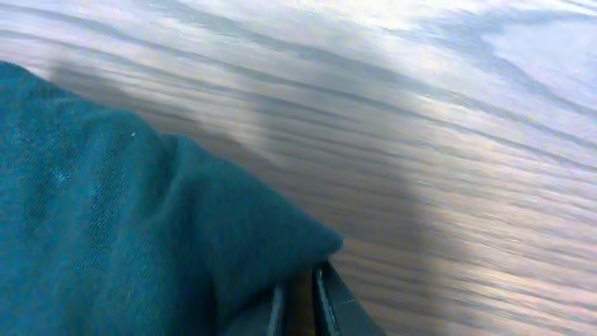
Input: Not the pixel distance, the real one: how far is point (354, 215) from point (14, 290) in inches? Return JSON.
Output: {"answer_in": 4.4}
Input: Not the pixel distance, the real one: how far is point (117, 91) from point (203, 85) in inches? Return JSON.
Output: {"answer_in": 1.5}
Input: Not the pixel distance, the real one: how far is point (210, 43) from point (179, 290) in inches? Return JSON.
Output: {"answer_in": 4.5}
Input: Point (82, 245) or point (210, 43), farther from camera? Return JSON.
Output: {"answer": "point (210, 43)"}
